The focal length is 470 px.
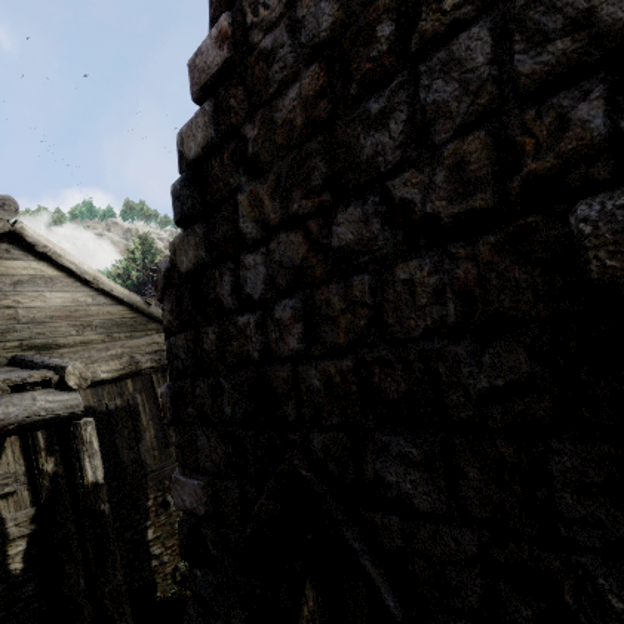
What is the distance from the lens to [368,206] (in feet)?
8.24

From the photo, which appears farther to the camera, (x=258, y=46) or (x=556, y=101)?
(x=258, y=46)

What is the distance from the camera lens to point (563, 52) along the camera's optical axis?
1829 mm

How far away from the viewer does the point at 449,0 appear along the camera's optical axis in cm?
219

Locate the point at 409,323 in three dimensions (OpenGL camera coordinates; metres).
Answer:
(0.46, -0.07, -2.29)

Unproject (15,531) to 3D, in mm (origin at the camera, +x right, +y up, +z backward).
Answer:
(-5264, -3897, -7705)

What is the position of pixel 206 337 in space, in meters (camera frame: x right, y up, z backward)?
(-0.87, -0.22, -3.83)

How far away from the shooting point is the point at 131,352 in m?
10.3

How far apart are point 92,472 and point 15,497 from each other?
2.33 m

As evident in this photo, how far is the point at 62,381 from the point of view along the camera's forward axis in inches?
278

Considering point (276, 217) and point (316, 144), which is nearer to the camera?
point (316, 144)

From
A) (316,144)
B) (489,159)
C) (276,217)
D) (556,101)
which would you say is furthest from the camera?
(276,217)

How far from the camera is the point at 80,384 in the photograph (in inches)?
282

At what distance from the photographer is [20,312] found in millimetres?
8750

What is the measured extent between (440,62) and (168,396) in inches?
133

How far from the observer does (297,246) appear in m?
2.95

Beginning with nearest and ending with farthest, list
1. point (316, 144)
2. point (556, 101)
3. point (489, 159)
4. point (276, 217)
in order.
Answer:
point (556, 101) → point (489, 159) → point (316, 144) → point (276, 217)

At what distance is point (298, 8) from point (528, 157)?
5.91 ft

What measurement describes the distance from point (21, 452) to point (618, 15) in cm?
971

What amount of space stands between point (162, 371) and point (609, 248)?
10322 millimetres

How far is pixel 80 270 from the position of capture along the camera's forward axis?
9609mm

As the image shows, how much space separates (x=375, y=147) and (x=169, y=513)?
10.0 meters

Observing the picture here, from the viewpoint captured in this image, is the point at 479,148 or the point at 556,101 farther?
the point at 479,148
